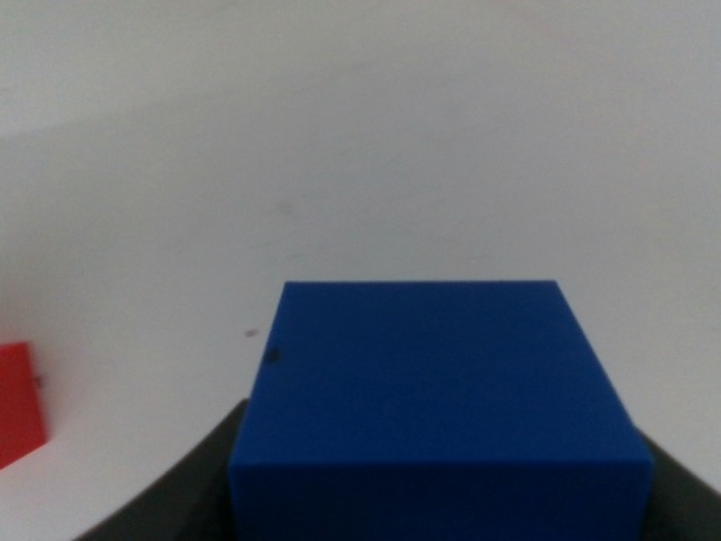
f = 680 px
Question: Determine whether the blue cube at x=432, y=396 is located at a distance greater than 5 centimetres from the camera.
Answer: Yes.

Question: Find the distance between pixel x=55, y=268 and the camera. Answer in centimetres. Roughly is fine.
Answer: Estimated at 30 centimetres.

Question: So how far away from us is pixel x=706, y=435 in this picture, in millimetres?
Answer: Close to 284 millimetres.

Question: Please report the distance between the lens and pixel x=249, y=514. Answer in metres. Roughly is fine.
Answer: About 0.09 metres from the camera.

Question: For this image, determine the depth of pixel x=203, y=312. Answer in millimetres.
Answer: Roughly 301 millimetres.

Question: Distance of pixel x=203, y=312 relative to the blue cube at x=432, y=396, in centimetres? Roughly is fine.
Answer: 21 centimetres

